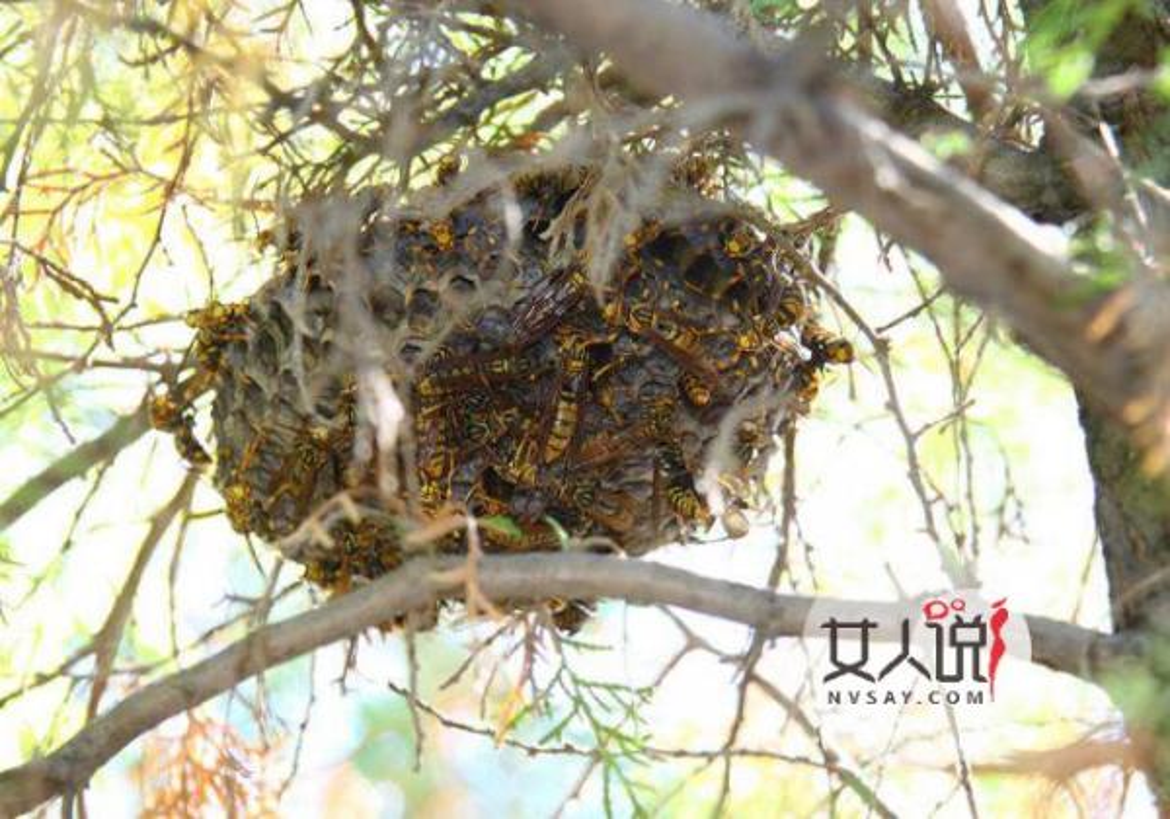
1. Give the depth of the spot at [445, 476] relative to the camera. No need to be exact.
41 cm or so.
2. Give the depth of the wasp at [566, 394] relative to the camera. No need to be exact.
41 cm or so.
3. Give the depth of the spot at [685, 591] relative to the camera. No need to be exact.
34 cm or so.
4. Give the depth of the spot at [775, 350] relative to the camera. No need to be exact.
42 cm or so.
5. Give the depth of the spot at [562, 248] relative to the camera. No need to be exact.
40 cm or so.
